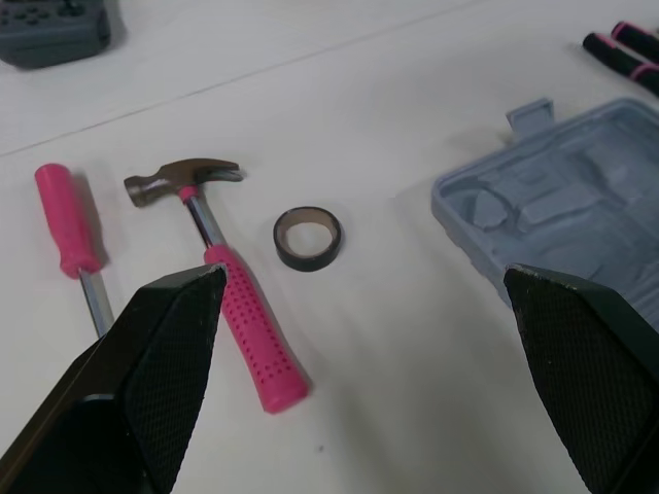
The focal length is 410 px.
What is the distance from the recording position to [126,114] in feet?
1.06

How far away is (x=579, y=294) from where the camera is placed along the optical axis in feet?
0.24

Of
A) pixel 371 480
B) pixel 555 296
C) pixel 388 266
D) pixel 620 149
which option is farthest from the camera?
pixel 620 149

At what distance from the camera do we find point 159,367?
0.210ft

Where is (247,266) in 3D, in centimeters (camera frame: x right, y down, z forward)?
(-4.9, 1.2, 24.6)

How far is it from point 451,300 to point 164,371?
194 mm

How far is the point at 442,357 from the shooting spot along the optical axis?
0.707 ft

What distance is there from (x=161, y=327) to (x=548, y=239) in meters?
0.24

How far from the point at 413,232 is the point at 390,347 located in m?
0.08

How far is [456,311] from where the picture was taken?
0.23 meters

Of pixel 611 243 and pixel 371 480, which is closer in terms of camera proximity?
pixel 371 480

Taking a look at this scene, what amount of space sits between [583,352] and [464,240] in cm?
17.6

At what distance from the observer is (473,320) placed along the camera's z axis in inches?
8.91

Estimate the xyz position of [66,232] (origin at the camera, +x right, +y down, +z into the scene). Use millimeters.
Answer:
(-155, -8, 240)

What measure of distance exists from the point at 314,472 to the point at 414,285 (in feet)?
0.37

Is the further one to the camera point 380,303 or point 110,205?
point 110,205

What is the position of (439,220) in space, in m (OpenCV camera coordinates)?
(0.070, -0.016, 0.258)

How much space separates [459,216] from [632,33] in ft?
0.95

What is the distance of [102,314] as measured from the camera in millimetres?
227

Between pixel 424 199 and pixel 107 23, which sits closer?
pixel 424 199

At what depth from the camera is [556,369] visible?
3.10 inches

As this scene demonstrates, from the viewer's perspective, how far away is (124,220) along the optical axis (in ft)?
0.87

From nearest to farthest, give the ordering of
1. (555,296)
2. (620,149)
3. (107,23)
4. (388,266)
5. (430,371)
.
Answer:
(555,296)
(430,371)
(388,266)
(620,149)
(107,23)
